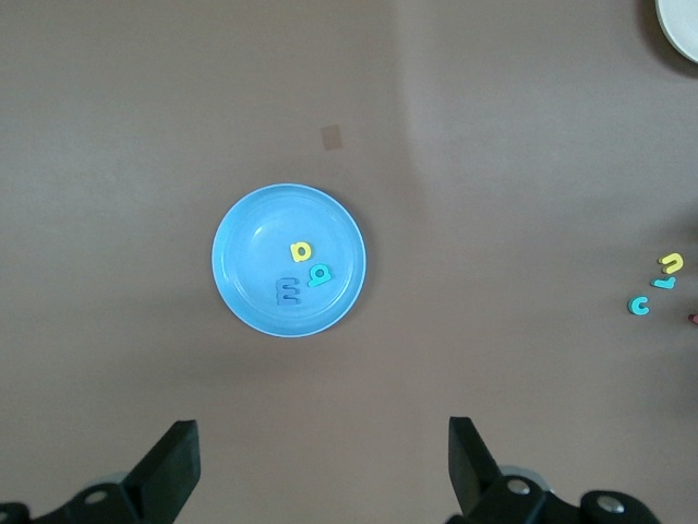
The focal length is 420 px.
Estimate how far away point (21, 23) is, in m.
0.53
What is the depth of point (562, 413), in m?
0.59
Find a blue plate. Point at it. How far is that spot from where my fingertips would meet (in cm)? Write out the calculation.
Where the fingertips would meet: at (325, 426), depth ≈ 16.4 cm
Blue plate: at (289, 250), depth ≈ 55.8 cm
Ahead = object depth − fingertip depth = 55.8 − 16.4 = 39.4 cm
Right of the fingertips ≈ -7.2 cm
Down from the fingertips ≈ -8.4 cm
Total distance = √(ahead² + right² + down²) = √(39.4² + (-7.2)² + (-8.4)²) = 40.9 cm
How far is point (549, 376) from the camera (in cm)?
57.9
